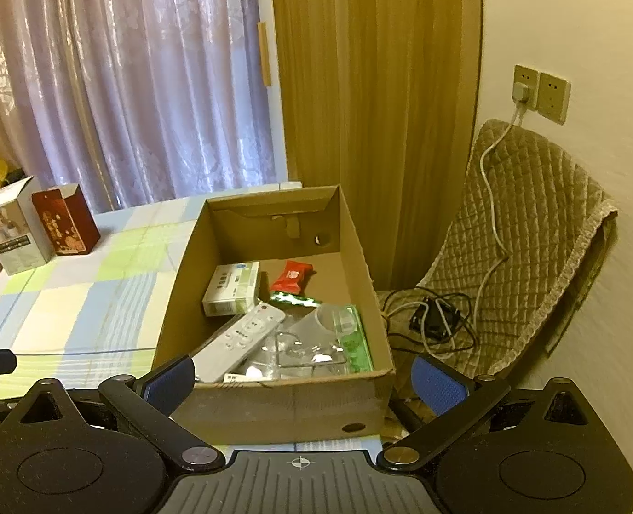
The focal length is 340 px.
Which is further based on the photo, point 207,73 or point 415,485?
point 207,73

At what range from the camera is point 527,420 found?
62 mm

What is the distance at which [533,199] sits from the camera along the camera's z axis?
0.56 m

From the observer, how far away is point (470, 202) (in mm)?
776

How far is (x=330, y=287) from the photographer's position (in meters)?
0.53

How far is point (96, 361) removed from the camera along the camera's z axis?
0.42m

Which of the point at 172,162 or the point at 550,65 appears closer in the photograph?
the point at 550,65

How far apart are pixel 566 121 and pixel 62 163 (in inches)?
75.88

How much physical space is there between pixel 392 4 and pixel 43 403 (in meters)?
0.84

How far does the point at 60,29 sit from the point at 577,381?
84.18 inches

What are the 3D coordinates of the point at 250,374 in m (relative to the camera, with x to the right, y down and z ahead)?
(-0.068, 0.122, 0.338)

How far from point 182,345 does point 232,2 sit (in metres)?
1.43

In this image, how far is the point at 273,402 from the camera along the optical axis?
27.1 centimetres

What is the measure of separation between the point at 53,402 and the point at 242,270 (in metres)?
0.46

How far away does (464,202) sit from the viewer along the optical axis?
0.80m

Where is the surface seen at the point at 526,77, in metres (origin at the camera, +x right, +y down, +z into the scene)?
(0.448, -0.385, 0.557)

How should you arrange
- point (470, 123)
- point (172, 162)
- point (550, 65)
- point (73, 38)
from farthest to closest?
point (172, 162)
point (73, 38)
point (470, 123)
point (550, 65)

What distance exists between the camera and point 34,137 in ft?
3.98

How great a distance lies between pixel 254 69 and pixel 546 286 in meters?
1.38

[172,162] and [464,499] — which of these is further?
[172,162]

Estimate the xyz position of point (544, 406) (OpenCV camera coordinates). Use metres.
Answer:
(0.057, 0.036, 0.066)

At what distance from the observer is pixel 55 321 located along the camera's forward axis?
481 mm

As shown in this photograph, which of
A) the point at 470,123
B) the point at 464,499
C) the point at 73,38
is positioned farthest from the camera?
the point at 73,38
